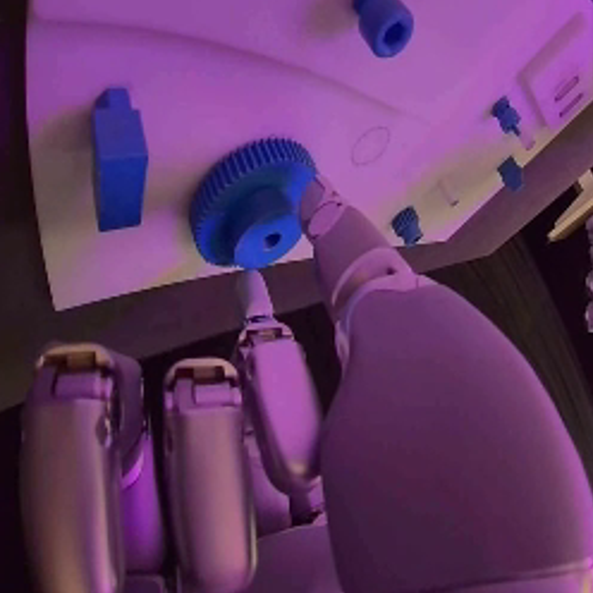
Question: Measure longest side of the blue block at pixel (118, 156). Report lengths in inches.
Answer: approx. 1.2 inches

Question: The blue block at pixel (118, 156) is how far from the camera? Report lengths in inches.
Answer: approx. 2.3 inches

